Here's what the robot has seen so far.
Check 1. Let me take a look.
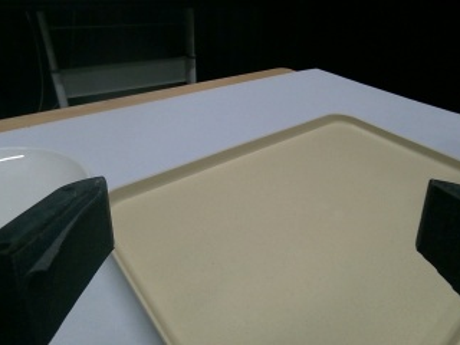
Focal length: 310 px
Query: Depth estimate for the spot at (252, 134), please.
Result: 16.9 in
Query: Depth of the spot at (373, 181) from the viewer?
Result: 13.5 in
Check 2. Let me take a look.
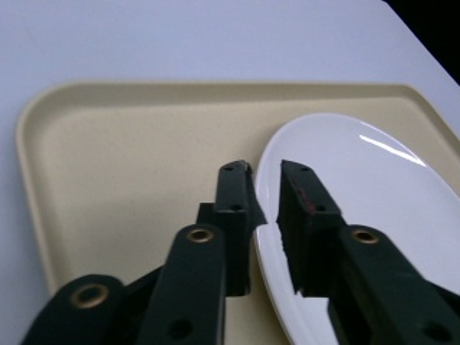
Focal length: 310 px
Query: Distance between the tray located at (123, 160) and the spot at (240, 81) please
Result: 3.7 in
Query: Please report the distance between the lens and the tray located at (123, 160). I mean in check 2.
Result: 5.8 in
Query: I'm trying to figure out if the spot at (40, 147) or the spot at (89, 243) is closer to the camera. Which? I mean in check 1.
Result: the spot at (89, 243)
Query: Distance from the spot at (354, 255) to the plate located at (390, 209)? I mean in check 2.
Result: 7.1 in
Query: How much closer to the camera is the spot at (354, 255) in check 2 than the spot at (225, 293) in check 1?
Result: 6.2 in
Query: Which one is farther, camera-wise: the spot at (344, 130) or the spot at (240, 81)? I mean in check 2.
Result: the spot at (344, 130)
